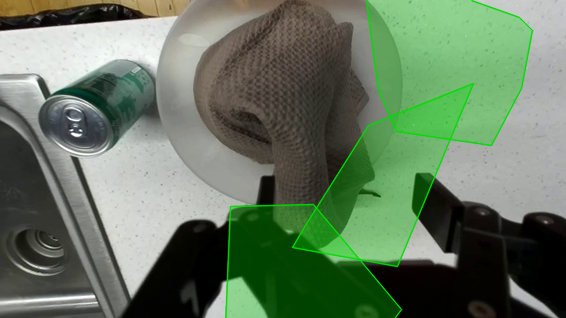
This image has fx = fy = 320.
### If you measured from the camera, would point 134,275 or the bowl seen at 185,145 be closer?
The bowl seen at 185,145.

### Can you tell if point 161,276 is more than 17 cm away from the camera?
Nope.

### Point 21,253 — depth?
60.1 cm.

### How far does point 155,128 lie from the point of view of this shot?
36.1 cm.

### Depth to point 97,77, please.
26.8 cm.

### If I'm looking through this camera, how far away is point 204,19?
25.5 cm.

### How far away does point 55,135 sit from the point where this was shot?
25.4 cm.

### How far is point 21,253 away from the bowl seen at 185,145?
55.1 cm.

